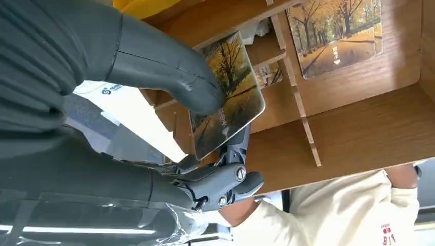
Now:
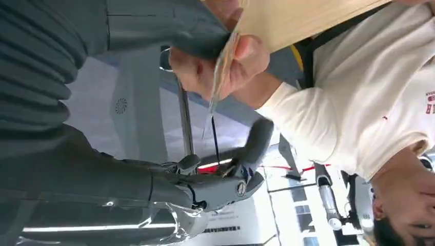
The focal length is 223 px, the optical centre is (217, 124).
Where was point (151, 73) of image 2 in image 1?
[138, 155]
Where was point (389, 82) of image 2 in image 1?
[350, 215]
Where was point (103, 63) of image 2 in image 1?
[92, 134]
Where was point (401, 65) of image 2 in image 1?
[359, 201]
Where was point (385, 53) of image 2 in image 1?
[346, 190]
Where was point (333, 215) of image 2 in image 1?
out of view
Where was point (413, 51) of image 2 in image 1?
[367, 190]
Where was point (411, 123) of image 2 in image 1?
out of view
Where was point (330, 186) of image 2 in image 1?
out of view
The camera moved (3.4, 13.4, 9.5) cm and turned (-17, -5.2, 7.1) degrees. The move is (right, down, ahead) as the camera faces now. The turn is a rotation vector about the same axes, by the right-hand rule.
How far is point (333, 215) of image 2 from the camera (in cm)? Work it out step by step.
Same point in image 1: out of view, so can't triangulate
Estimated depth ≈ 153.8 cm
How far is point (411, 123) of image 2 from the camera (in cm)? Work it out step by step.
Same point in image 1: out of view, so can't triangulate
Estimated depth ≈ 59.4 cm
